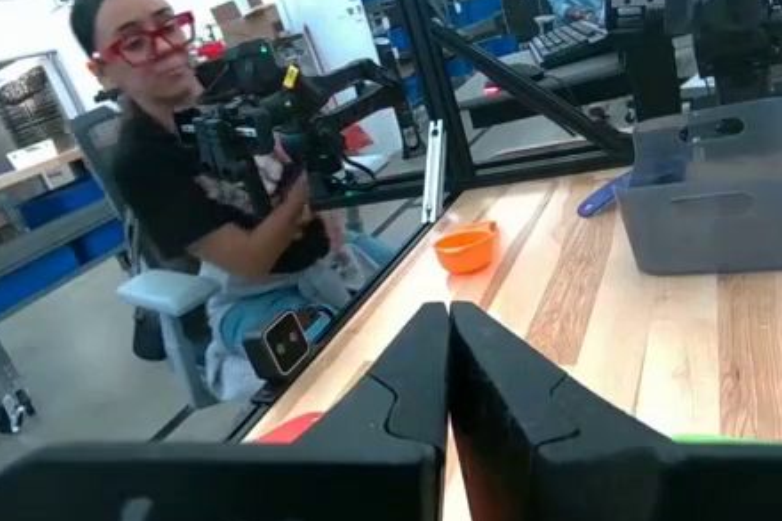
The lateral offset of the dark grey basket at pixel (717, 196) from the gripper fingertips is 8.8 inches to the right.
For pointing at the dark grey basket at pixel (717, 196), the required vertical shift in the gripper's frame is down.
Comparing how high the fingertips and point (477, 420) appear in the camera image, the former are higher.
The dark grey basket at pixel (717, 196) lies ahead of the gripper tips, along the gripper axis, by 12.0 inches.
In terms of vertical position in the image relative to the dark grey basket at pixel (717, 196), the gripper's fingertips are further down.
